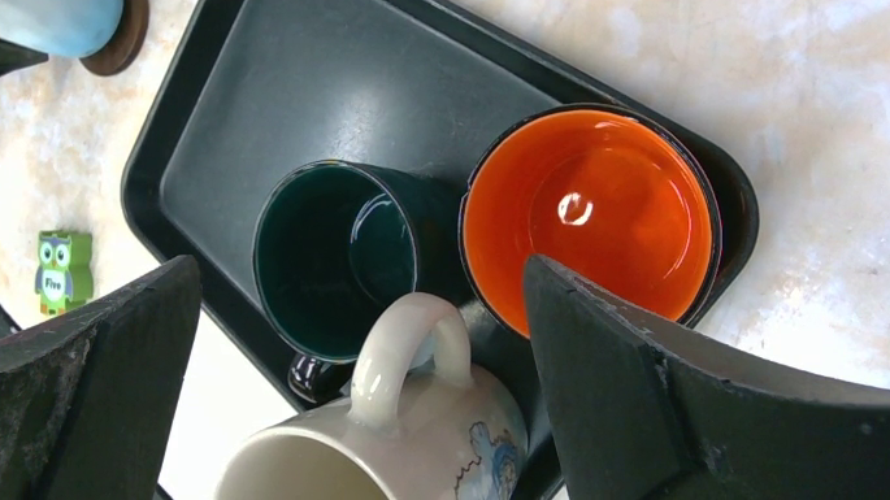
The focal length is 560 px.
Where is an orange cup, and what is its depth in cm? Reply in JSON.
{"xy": [591, 195], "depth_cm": 26.6}
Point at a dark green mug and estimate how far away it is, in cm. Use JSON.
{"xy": [354, 246], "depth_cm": 32.5}
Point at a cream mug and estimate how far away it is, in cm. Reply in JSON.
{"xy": [422, 438], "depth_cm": 19.4}
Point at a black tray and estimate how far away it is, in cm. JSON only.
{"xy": [335, 65], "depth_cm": 34.8}
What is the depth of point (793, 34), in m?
0.24
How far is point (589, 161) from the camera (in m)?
0.27
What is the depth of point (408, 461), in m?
0.18
